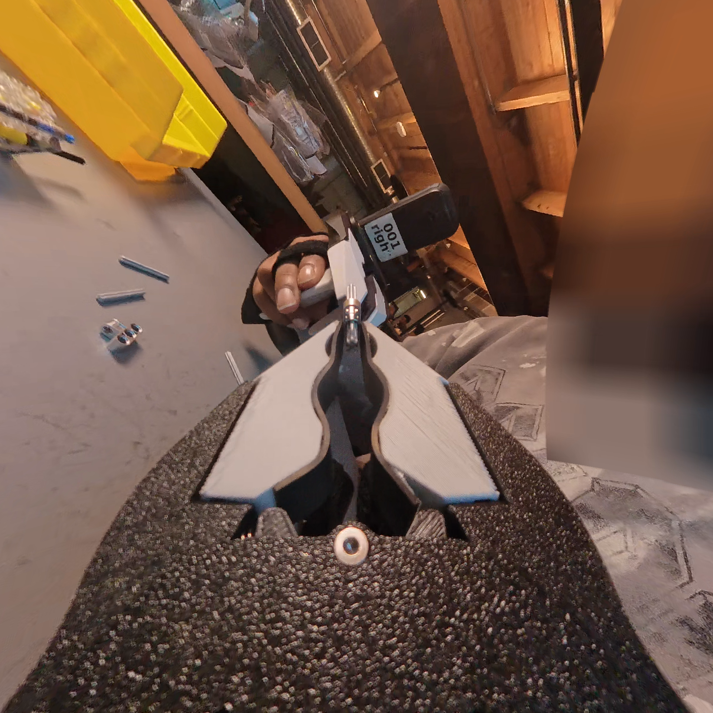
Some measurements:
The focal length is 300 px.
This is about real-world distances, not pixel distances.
[request] Report the point-to-point distance between the spot at (155,70) and the spot at (361,8). No need to be exact. Reply in plain English.
[reply] Around 594 cm, point to point.
[request] What's the camera's distance to the spot at (6,237)? No need to be exact. Reply in plain English.
[reply] That's 15 cm.
[request] Which of the spot at (286,388) or the spot at (155,70) is the shorter distance from the camera? Reply in plain English.
[reply] It's the spot at (286,388).
[request] In this photo, does the spot at (387,68) lie less than 700 cm from the point the shot was taken from? Yes or no?
[reply] yes
[request] Judging by depth only, is the spot at (207,332) nearer to the viewer than the spot at (361,8)? Yes or no?
[reply] yes
[request] Are the camera and the spot at (421,26) more than 200 cm apart? Yes or no?
[reply] yes
